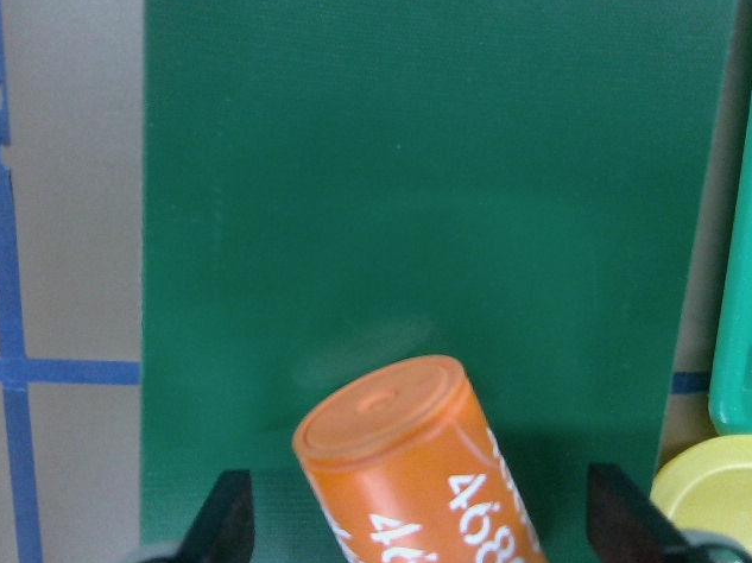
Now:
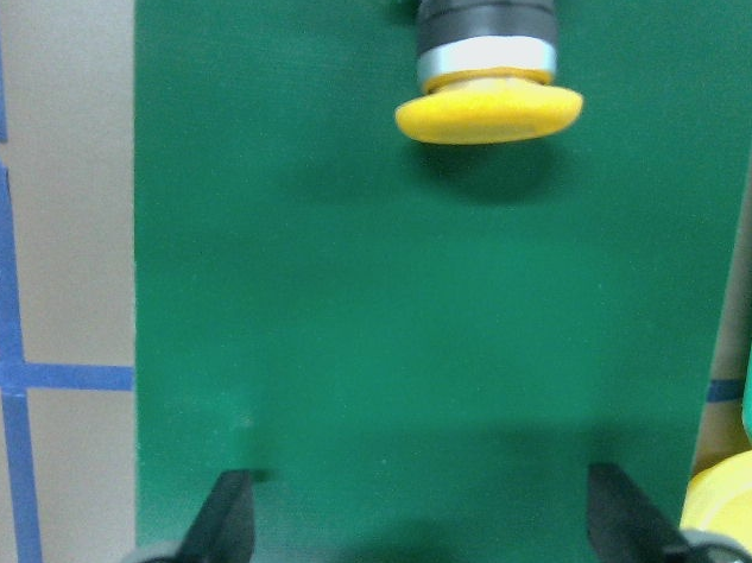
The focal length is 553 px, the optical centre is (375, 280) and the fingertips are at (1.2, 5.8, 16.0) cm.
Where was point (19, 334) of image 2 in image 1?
[21, 330]
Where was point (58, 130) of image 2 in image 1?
[61, 134]
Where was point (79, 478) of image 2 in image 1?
[78, 470]
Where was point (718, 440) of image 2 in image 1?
[682, 429]
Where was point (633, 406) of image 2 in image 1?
[608, 403]
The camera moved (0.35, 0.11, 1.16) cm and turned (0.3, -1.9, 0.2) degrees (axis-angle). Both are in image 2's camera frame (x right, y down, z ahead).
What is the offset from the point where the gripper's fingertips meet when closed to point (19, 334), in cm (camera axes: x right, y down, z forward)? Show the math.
In image 1: (21, 330)
Lens distortion: small
Without the rotation = (21, 330) rotated by (-0.3, 1.9, -0.2) degrees = (46, 333)
Parallax in x = 46 - 19 = 27 px
Pixels from centre = 46 - 375 = -329 px
Depth = (focal length * move right - pixels from centre * move ahead) / parallax = (553 * 0.35 - (-329) * 1.16) / 27 = (193.55 - (-381.64)) / 27 = 575.19 / 27 = 21.3 cm
Right of the camera = (x - centre x) * depth / focal length = (19 - 375) * 21.3 / 553 = -13.7 cm
Down from the camera = (y - centre y) * depth / focal length = (334 - 280) * 21.3 / 553 = 2.1 cm
Offset = (right, down, depth) - fingertips = (-13.7, 2.1, 21.3) - (1.2, 5.8, 16.0) = (-14.9, -3.7, 5.3) cm
Between the fingers? no
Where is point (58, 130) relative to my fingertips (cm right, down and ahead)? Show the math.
In image 1: (61, 134)
Lens distortion: small
Without the rotation = (61, 134) rotated by (-0.3, 1.9, -0.2) degrees = (85, 141)
Parallax in x = 85 - 58 = 27 px
Pixels from centre = 85 - 375 = -290 px
Depth = (focal length * move right - pixels from centre * move ahead) / parallax = (553 * 0.35 - (-290) * 1.16) / 27 = (193.55 - (-336.4)) / 27 = 529.95 / 27 = 19.6 cm
Right of the camera = (x - centre x) * depth / focal length = (58 - 375) * 19.6 / 553 = -11.2 cm
Down from the camera = (y - centre y) * depth / focal length = (130 - 280) * 19.6 / 553 = -5.3 cm
Offset = (right, down, depth) - fingertips = (-11.2, -5.3, 19.6) - (1.2, 5.8, 16.0) = (-12.4, -11.1, 3.6) cm
Between the fingers? no
